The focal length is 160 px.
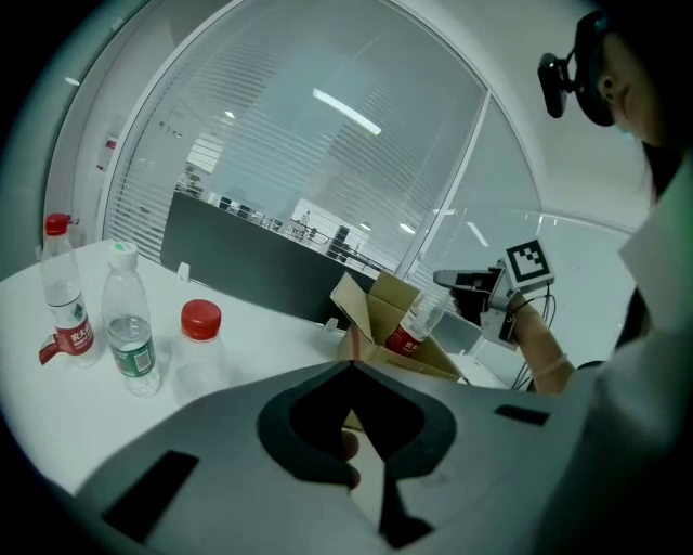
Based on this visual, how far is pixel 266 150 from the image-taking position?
16.04 inches

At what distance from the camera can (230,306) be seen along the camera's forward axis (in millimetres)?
430

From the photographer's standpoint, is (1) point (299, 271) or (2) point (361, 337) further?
(1) point (299, 271)

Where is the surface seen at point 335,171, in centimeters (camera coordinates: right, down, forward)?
(-4.7, -36.3, 49.5)

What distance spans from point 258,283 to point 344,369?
0.49 metres

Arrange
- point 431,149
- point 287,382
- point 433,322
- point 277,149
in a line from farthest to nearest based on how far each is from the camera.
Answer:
point 431,149, point 277,149, point 433,322, point 287,382

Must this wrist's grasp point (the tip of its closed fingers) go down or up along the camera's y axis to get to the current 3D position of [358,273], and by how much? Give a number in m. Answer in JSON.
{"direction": "up", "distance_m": 0.072}

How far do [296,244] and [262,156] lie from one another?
0.31m

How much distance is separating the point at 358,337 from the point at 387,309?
0.756 feet

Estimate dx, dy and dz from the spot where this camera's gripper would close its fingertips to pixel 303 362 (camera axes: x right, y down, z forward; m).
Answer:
(-0.128, 0.169, 0.289)

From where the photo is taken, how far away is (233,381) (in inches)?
9.71

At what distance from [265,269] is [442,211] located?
2.367 feet

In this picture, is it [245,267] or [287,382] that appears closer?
[287,382]

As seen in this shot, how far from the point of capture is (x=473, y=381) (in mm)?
752

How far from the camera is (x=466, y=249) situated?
756mm

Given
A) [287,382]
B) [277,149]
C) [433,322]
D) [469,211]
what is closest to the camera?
[287,382]

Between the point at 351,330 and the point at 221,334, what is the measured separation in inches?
13.14

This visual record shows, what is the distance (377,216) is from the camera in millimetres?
591

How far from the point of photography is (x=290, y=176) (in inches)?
18.28

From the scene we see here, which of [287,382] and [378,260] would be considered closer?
[287,382]

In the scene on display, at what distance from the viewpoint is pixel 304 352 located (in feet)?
1.43

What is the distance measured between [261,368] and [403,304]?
1.463 ft

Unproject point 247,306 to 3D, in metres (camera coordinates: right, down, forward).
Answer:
(-0.330, 0.089, 0.479)

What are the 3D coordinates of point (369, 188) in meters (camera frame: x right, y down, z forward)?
(0.075, -0.329, 0.544)

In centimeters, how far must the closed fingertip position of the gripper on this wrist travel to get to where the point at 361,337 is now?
21.0

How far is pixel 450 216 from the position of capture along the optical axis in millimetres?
657

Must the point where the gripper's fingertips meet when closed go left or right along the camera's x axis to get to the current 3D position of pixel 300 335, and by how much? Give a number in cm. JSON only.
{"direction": "left", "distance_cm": 16.3}
